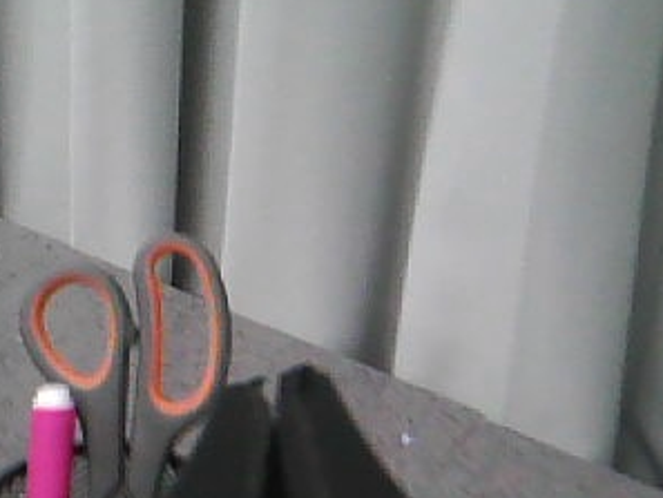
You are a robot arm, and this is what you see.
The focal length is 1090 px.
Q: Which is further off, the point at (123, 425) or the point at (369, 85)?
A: The point at (369, 85).
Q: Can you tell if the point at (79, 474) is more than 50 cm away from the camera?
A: No.
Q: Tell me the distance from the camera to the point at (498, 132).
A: 55.7 cm.
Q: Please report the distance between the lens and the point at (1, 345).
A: 62.0 cm.
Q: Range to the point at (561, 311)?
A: 57.8 cm.
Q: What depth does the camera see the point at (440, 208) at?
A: 59.8 cm.
